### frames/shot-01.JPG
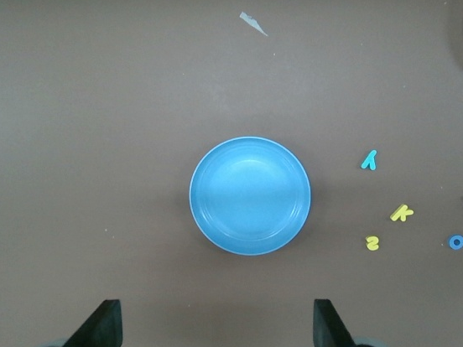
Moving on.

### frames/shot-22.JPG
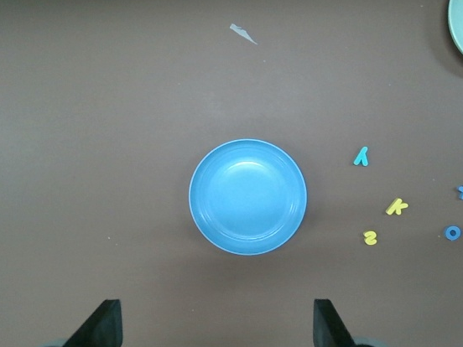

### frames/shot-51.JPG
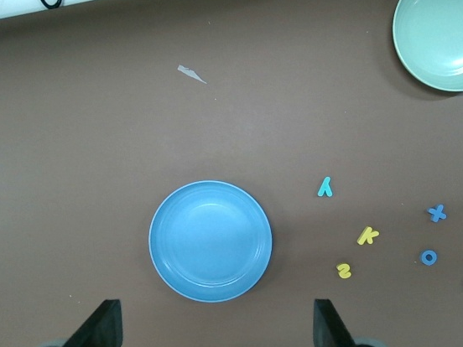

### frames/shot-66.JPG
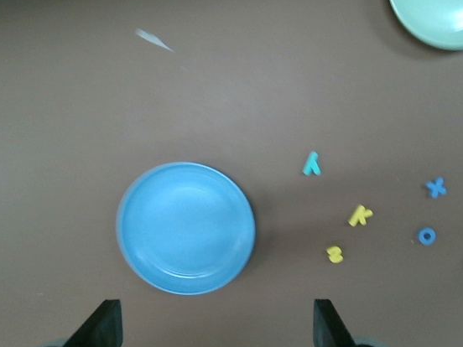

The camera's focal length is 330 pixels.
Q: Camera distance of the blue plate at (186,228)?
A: 488 millimeters
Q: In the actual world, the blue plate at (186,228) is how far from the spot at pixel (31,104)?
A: 293 millimeters
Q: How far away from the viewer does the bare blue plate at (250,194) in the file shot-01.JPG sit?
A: 547 millimeters
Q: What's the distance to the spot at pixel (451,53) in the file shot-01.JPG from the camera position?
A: 503 millimeters
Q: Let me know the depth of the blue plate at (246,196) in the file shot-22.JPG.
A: 563 millimeters
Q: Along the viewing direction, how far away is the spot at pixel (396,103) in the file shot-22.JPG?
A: 541 millimeters
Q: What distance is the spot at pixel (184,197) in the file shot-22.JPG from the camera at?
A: 577 millimeters
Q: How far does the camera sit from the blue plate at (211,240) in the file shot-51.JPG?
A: 536 millimeters
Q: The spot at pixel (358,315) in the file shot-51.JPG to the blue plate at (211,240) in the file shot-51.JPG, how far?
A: 278 millimeters
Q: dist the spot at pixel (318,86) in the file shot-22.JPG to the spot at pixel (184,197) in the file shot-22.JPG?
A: 298 millimeters
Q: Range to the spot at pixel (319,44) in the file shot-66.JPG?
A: 463 millimeters
